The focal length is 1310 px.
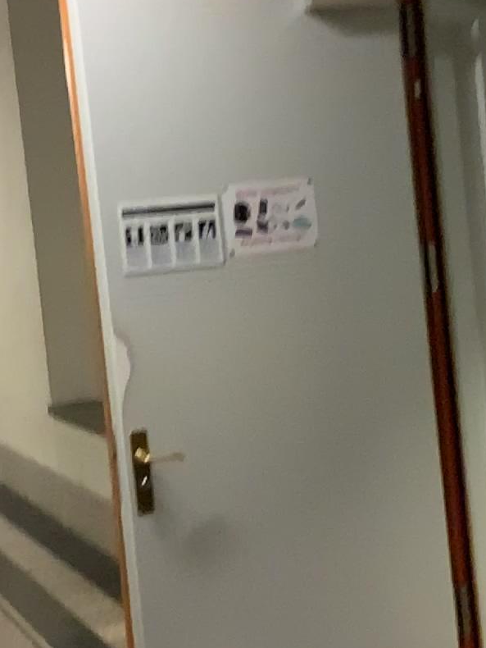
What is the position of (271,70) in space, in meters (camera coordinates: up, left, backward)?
(0.75, -0.08, -3.81)

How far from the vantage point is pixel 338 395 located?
393cm

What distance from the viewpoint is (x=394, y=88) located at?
157 inches

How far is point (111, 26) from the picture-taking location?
3.63m

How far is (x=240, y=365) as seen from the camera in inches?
151

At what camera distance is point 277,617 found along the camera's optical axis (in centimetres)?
390

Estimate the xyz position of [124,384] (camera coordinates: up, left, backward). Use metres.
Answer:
(-0.17, 0.33, -3.68)

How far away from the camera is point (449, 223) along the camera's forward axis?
404cm

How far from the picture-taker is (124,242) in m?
3.64

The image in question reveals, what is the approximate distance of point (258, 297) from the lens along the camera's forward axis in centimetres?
383

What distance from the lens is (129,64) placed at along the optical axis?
11.9 ft
